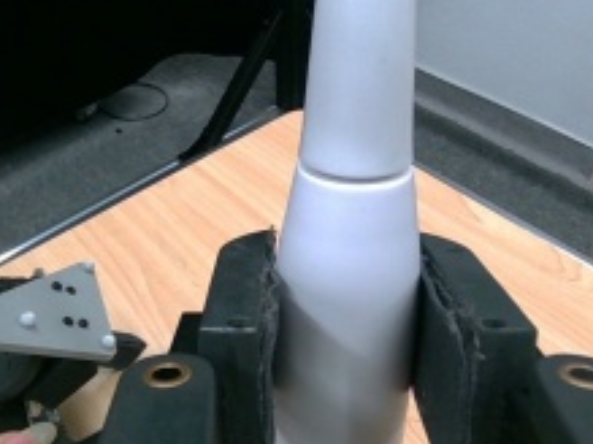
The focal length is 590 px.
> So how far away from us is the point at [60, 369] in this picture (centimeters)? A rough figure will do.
28 cm
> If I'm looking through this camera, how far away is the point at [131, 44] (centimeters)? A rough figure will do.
156 cm
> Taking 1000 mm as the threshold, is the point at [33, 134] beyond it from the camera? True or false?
true
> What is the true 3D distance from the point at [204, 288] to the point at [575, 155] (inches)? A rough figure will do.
48 in
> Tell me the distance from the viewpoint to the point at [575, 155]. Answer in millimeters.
1395 mm
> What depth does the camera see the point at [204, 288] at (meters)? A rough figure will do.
0.42 m
